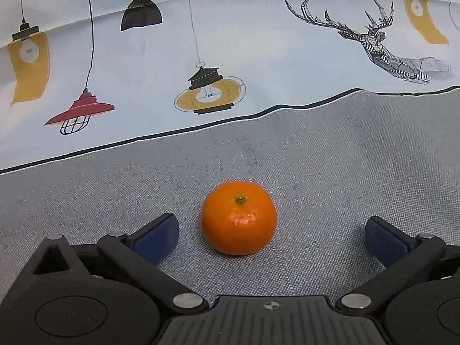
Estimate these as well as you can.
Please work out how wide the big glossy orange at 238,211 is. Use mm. Around 36 mm.
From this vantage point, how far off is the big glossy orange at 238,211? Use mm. Around 129 mm.
